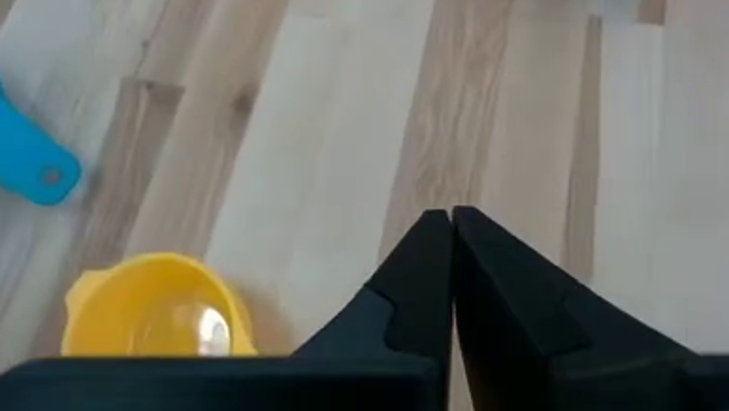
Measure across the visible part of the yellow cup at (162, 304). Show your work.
True span ≈ 7.6 cm
Edge pixels: (66, 304), (242, 304)
Apparent span = 242 − 66 = 176 px
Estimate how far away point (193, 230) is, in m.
0.323
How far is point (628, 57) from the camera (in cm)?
34.6
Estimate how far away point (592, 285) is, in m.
0.299
